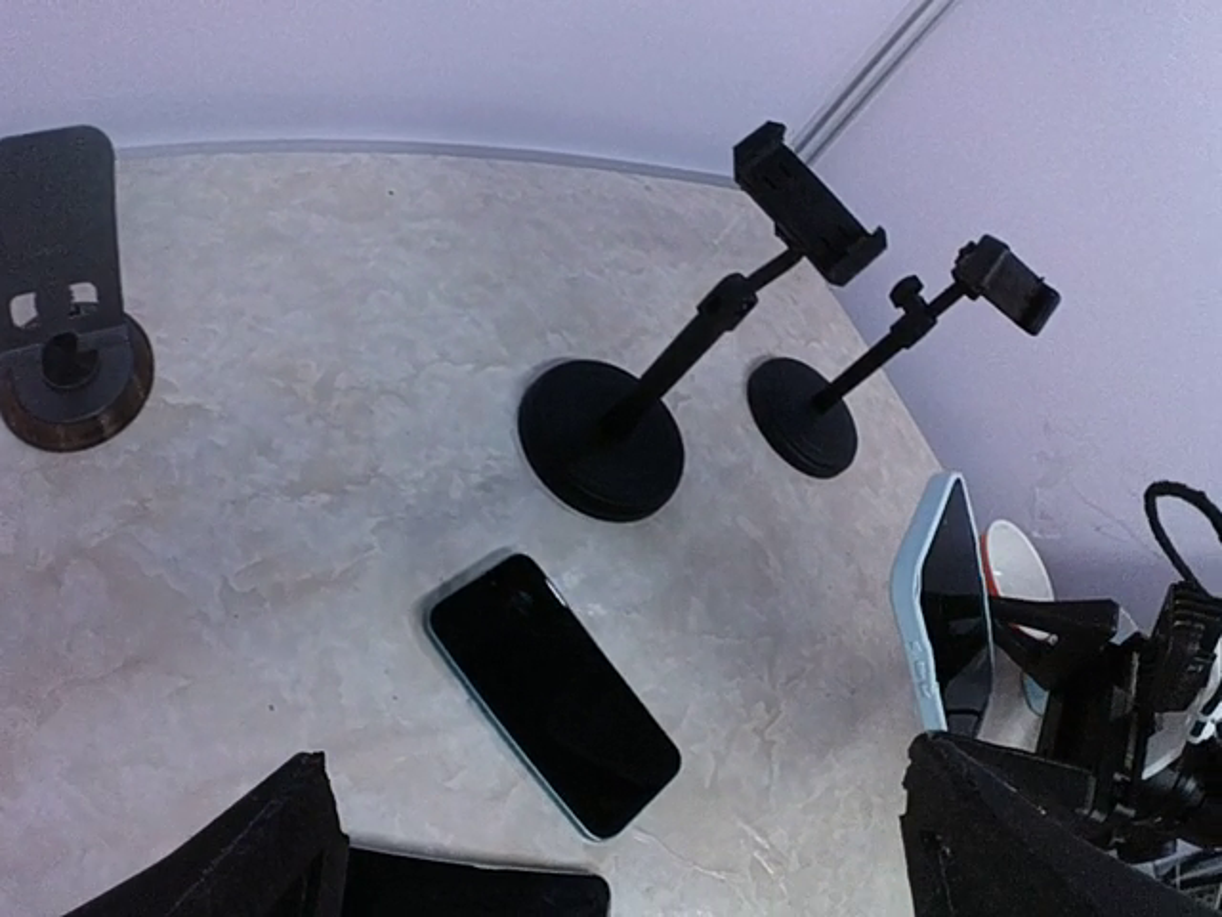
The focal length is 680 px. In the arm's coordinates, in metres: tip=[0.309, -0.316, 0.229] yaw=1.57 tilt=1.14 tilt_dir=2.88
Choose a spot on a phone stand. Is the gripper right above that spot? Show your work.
Phone stand: pixel (73, 354)
Spot straight below the gripper: (376, 835)
Gap right in the picture ≈ -0.204 m
Gap up in the picture ≈ 0.190 m
Picture right, in the arm's axes = (cos(yaw), sin(yaw)) = (cos(1.57), sin(1.57)) = (0.001, 1.000)
Picture up, in the arm's axes = (-sin(yaw), cos(yaw)) = (-1.000, 0.001)
Move = gap right × picture right + gap up × picture up = -0.204 × (0.001, 1.000) + 0.190 × (-1.000, 0.001) = (-0.190, -0.204) m
Goal = tip + move = (0.309, -0.316) + (-0.190, -0.204) = (0.119, -0.520) m
Distance to move = √((-0.190)² + (-0.204)²) = 0.279 m
Lined up (within 0.02 m)? 0.279 ≥ 0.02, so no
